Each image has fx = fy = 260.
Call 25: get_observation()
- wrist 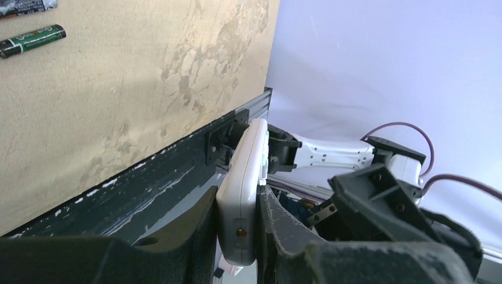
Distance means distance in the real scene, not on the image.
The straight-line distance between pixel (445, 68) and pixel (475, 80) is 7.5 cm.
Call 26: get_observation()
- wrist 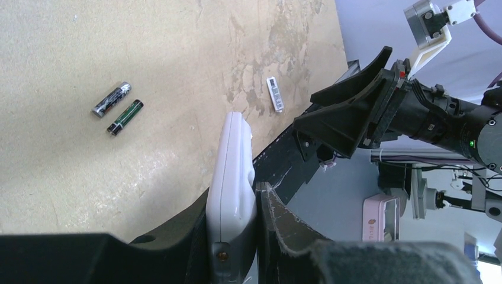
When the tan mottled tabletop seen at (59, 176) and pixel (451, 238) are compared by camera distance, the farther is pixel (451, 238).
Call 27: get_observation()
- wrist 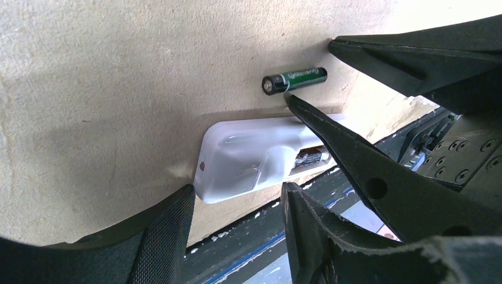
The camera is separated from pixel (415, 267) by 3.8 cm.
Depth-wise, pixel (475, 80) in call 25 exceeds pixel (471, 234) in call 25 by 33.3 cm.
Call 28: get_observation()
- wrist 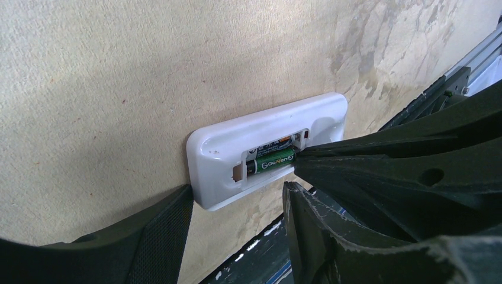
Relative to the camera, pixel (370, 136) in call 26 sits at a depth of 29.7 cm.
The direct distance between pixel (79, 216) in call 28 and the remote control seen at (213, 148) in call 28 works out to 6.9 cm.
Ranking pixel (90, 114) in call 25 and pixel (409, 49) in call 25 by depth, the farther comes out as pixel (409, 49) in call 25.
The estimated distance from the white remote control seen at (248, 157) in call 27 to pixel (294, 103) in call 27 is 4.0 cm.
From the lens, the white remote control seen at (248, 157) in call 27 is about 13.5 cm away.
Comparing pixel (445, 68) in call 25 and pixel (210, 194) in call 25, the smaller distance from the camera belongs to pixel (210, 194) in call 25.
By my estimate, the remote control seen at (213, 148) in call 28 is 12.8 cm from the camera.
